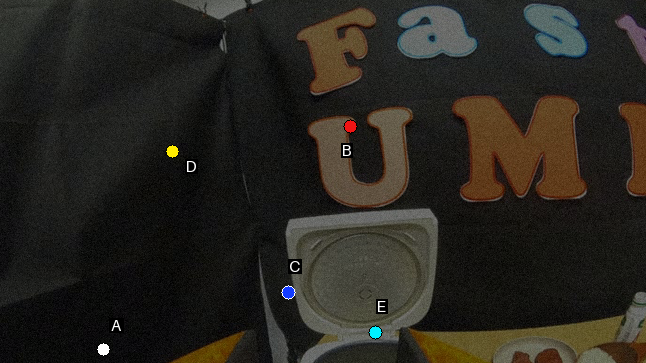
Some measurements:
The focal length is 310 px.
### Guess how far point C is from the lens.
40.7 inches

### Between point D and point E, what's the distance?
29.5 inches

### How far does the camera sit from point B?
35.4 inches

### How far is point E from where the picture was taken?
18.5 inches

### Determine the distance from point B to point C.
27.7 inches

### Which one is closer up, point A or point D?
point A

